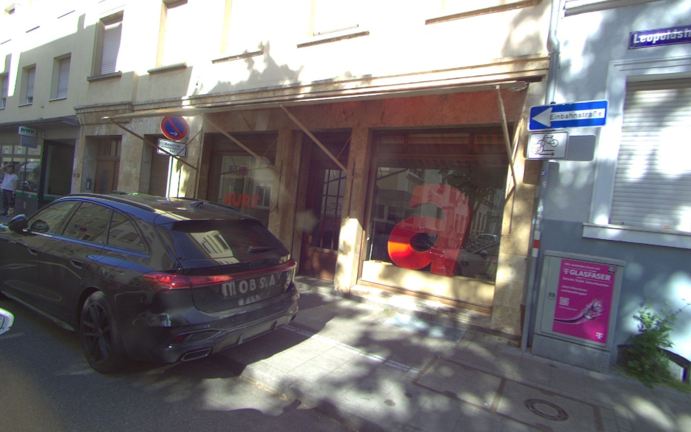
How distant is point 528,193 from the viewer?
4.68m

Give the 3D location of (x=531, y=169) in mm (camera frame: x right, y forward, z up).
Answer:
(2415, 4653, 708)

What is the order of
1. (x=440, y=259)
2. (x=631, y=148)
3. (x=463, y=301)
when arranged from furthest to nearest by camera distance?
1. (x=440, y=259)
2. (x=463, y=301)
3. (x=631, y=148)

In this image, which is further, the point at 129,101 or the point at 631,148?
the point at 129,101

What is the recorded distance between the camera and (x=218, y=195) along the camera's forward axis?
28.6 ft

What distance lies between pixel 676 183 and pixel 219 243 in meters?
5.01

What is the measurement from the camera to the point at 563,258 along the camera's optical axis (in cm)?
410

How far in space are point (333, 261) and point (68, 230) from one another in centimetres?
425

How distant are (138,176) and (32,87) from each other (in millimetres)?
8901

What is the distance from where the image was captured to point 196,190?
8214 mm

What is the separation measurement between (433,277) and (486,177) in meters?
5.48

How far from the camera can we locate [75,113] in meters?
11.2

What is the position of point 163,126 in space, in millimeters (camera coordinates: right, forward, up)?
(-4174, 8072, 2177)

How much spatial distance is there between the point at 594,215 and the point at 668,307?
3.89ft

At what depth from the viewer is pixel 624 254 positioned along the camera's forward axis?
414 centimetres

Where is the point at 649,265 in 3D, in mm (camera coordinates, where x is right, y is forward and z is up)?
(3415, 4011, -438)

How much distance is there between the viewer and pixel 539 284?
14.8 feet

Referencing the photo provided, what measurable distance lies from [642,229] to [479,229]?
605cm

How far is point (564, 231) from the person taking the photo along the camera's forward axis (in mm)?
4436

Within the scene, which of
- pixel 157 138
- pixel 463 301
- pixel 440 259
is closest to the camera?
pixel 463 301

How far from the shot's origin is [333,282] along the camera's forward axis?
22.7 ft

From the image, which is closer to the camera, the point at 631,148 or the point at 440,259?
the point at 631,148

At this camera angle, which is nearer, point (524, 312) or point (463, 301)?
point (524, 312)
